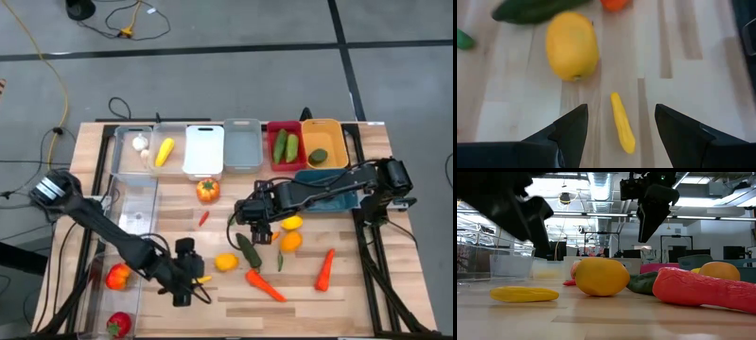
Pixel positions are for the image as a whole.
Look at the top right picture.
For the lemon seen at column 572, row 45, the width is 48 millimeters.
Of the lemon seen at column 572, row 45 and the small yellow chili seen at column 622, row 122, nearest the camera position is the lemon.
